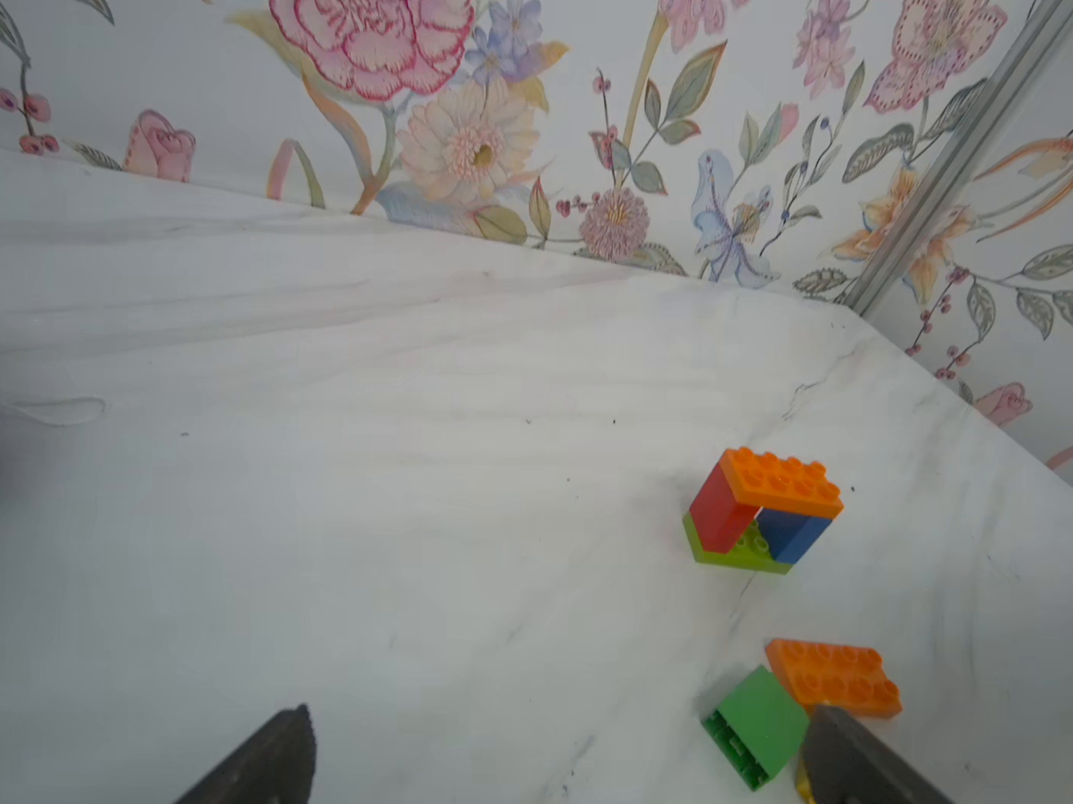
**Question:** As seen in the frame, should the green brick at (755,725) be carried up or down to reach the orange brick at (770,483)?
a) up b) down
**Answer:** a)

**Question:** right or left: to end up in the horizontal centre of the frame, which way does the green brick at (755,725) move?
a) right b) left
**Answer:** b)

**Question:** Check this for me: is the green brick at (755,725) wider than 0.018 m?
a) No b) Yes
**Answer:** b)

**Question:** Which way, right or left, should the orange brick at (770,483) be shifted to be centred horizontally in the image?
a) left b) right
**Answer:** a)

